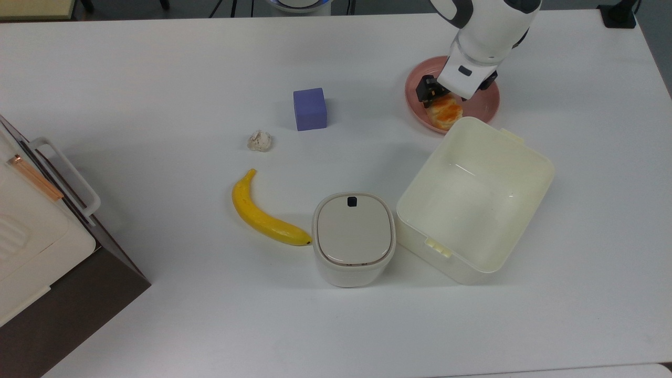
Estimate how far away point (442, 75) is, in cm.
76.1
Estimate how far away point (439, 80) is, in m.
0.767
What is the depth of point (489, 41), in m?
0.692
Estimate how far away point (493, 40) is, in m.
0.685
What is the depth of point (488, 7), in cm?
65.1
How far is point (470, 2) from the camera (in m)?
0.675
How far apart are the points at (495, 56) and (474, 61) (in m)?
0.033
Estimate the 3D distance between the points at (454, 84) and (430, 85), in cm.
10.5
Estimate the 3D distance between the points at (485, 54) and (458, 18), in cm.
7.2
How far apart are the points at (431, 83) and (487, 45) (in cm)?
17.0
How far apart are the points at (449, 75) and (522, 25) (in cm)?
13.8
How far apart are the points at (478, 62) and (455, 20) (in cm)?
8.0
